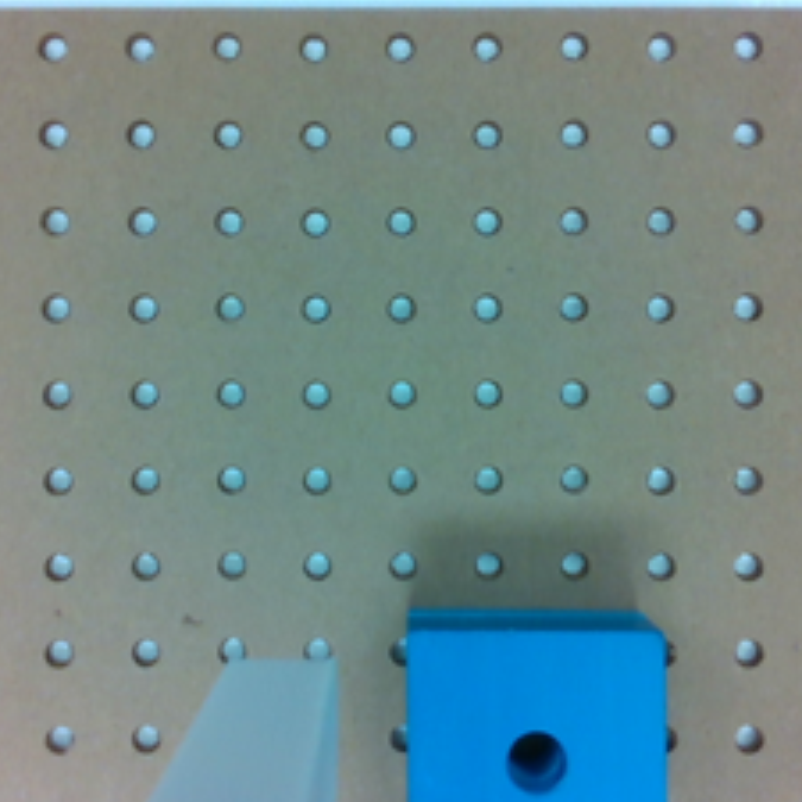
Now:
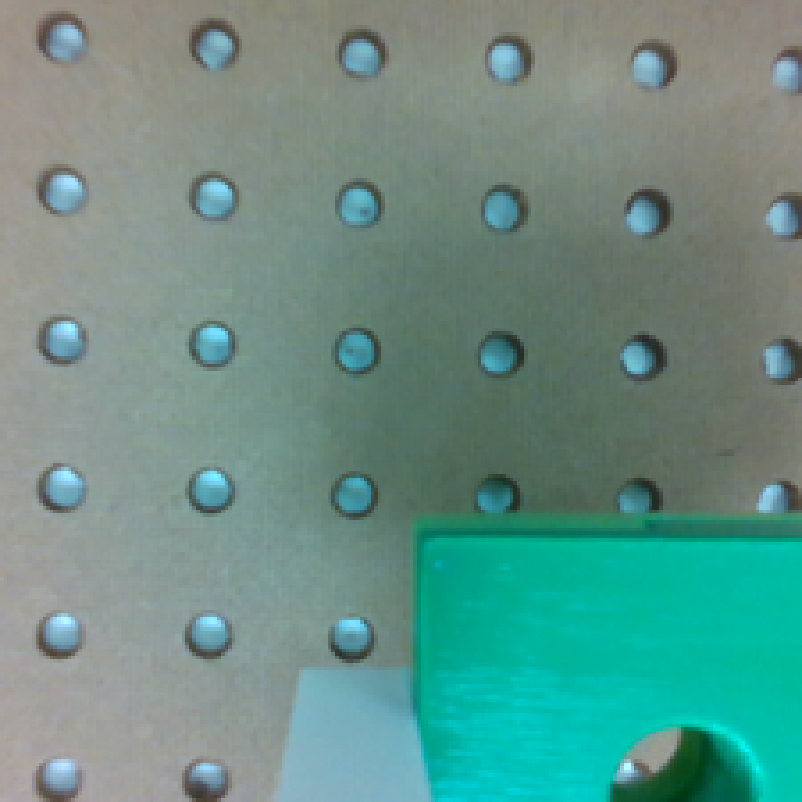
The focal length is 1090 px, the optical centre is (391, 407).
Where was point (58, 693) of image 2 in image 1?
out of view
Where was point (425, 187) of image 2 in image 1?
out of view
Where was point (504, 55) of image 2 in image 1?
out of view
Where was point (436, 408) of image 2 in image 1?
out of view
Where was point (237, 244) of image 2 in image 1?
out of view
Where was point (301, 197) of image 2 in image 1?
out of view
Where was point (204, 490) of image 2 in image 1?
out of view
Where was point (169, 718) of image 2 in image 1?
out of view
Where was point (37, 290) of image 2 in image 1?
out of view
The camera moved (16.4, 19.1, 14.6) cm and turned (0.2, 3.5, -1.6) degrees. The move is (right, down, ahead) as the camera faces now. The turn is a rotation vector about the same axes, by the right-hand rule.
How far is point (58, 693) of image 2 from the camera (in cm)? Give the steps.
In image 1: out of view, so can't triangulate
Depth ≈ 19.2 cm
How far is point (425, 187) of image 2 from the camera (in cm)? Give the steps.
In image 1: out of view, so can't triangulate
Depth ≈ 19.2 cm
